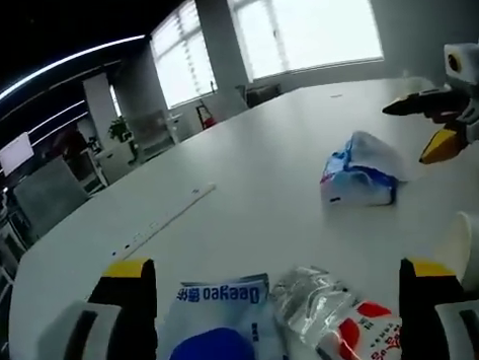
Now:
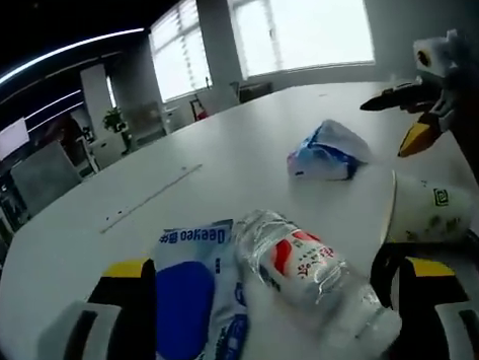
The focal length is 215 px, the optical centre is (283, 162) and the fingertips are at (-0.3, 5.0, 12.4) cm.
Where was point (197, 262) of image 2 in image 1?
[230, 329]
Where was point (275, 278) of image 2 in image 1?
out of view
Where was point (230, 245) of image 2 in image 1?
[267, 306]
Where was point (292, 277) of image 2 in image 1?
out of view
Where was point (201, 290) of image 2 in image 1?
out of view
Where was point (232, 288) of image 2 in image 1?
out of view
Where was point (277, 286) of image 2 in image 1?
out of view
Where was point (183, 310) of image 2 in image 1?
out of view
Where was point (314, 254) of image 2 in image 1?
[388, 335]
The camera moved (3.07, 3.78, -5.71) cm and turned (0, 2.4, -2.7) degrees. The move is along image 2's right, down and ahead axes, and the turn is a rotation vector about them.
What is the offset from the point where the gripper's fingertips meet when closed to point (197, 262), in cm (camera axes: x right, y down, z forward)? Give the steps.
In image 1: (230, 329)
Lens distortion: too large to triangulate
Depth by eye ~ 19.7 cm
Right of the camera ~ -9.0 cm
Down from the camera ~ 10.5 cm
Offset = (right, down, depth) - fingertips = (-9.0, 10.5, 19.7) - (-0.3, 5.0, 12.4) = (-8.7, 5.5, 7.3) cm
If I closed now, would that point be between the fingertips? no
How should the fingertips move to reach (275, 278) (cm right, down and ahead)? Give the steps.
In image 1: out of view, so can't triangulate
Depth by eye ~ 13.8 cm
Right of the camera ~ -0.5 cm
Down from the camera ~ 8.2 cm
Offset = (right, down, depth) - fingertips = (-0.5, 8.2, 13.8) - (-0.3, 5.0, 12.4) = (-0.2, 3.2, 1.4) cm
If I closed now, would that point be between the fingertips? no
